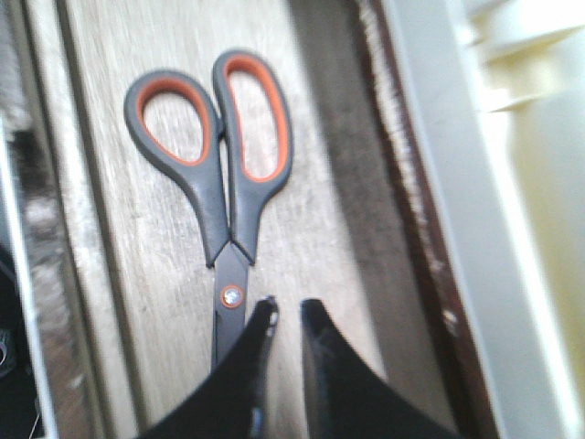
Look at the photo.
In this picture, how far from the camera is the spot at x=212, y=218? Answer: 205 millimetres
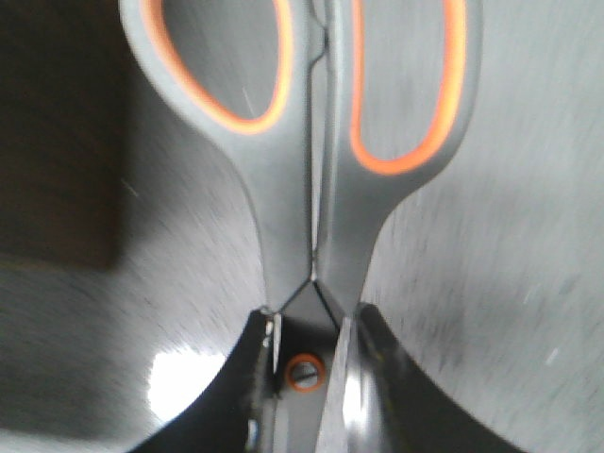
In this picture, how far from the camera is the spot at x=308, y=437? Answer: 128 millimetres
